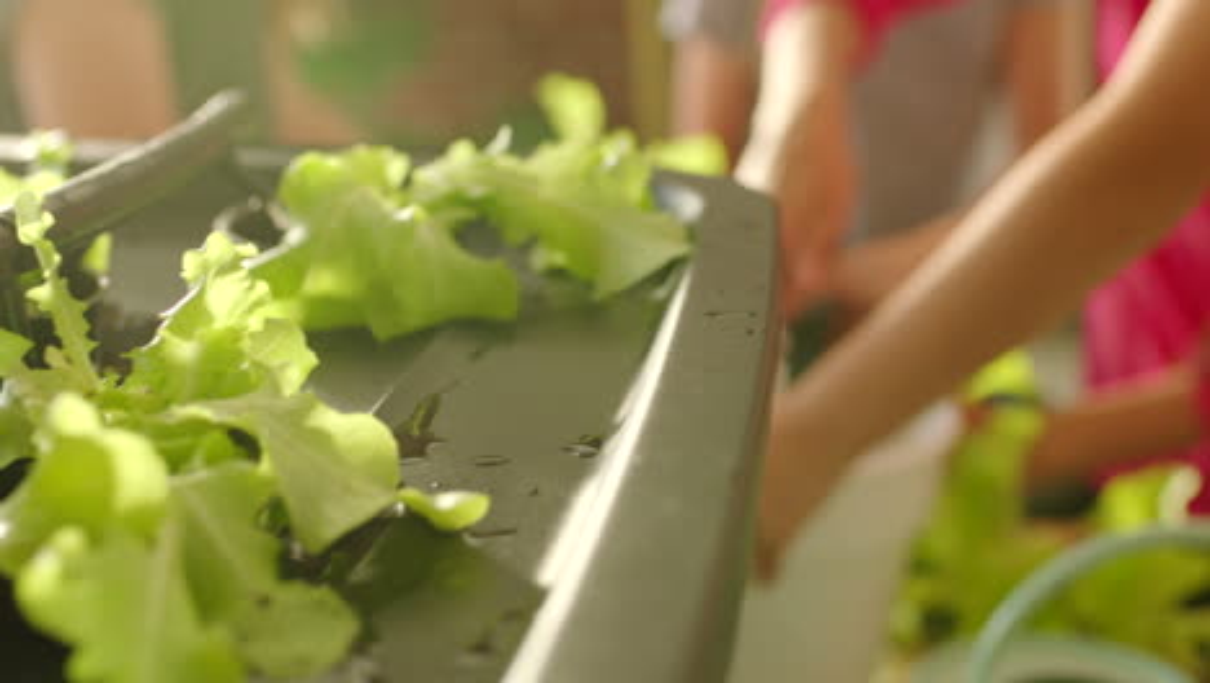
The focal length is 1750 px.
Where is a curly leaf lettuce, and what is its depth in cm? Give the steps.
Location: (376, 252)
Edges: (283, 203), (513, 316)
Apparent size = sqrt((513 - 283)**2 + (316 - 203)**2) = 256 px
Physical size ~ 11.0 cm
Depth = focal length * physical size / apparent size = 1750 * 11.0 / 256 = 75.2 cm
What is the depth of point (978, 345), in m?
0.88
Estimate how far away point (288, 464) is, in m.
0.61
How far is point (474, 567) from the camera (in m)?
0.61
